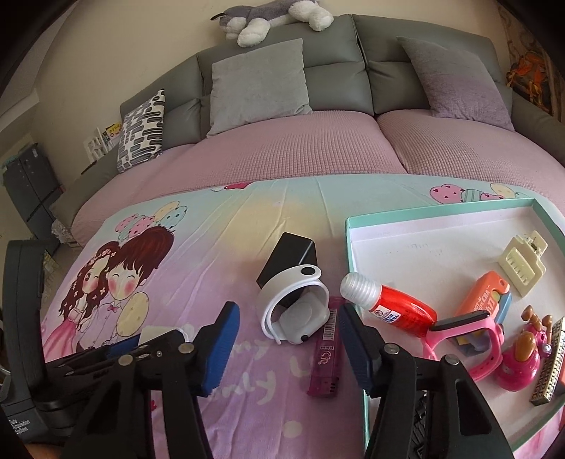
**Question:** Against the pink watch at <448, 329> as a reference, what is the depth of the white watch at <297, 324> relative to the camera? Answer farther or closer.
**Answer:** Farther.

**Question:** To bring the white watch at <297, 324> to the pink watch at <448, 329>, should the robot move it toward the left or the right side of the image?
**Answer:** Right.

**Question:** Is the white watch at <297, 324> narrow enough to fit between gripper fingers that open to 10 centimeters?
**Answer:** Yes.

